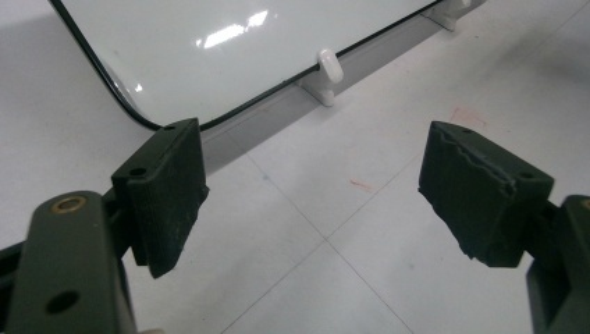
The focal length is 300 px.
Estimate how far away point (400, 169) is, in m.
0.196
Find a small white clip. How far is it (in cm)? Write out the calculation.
Pixel: (317, 82)
Edges: (314, 95), (338, 60)
Apparent size = √((338 - 314)² + (95 - 60)²) = 42 px
True size ≈ 3.0 cm
Depth = focal length · true size / apparent size = 300 · 3.0 / 42 = 21.4 cm
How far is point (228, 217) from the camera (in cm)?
16.4
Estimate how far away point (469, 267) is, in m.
0.165
